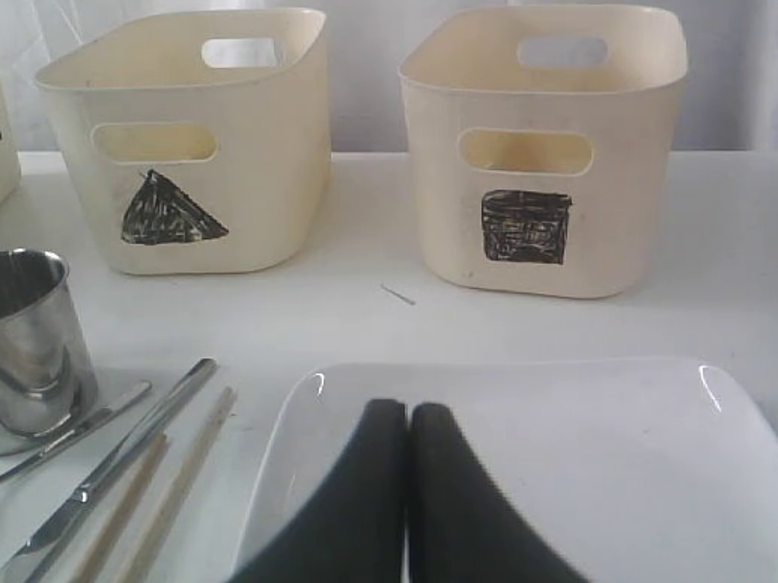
Exercise: find the lateral displacement from the fingertips to the plate located at column 605, row 494.
Options: 0.098 meters to the right | 0.098 meters to the left
0.098 meters to the right

Tool tip moves 0.48 meters along its heading. Still short of the plate located at column 605, row 494 afterwards?
Options: Yes | No
No

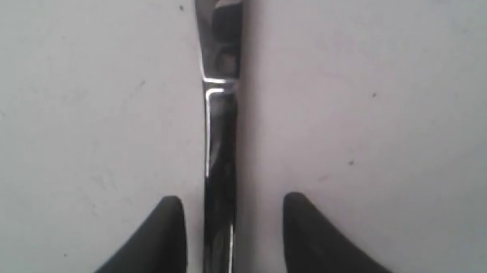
Exercise: find the lateral displacement from the fingertips to the knife located at column 220, row 126. Give it in m.
0.001 meters to the left

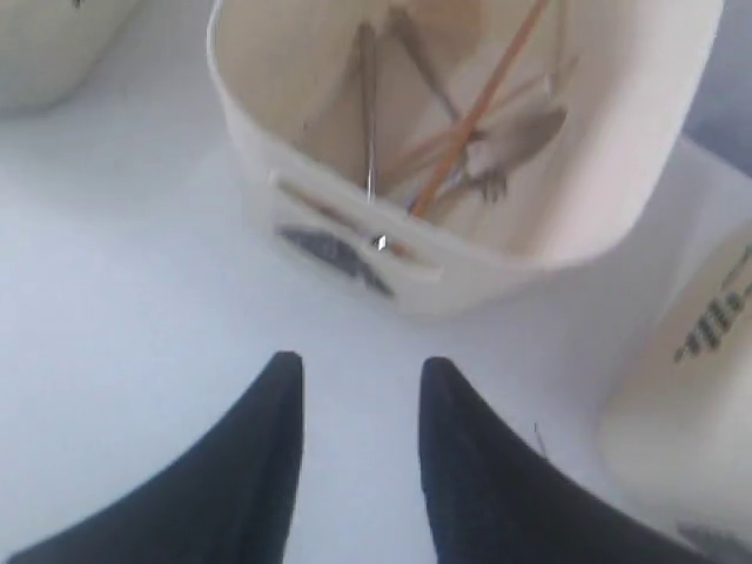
Exercise: find the lateral displacement from the fingertips to the steel fork located at column 498, row 175.
Options: 0.084 meters to the right | 0.084 meters to the left
0.084 meters to the right

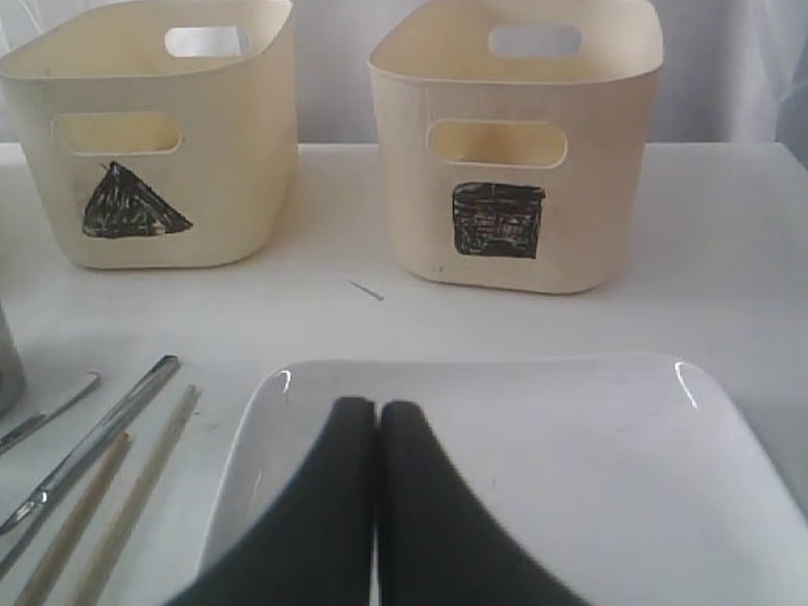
Exercise: find the lateral displacement from the fingertips to the white plate located at column 580, row 481.
Options: 0.101 meters to the left | 0.101 meters to the right
0.101 meters to the right

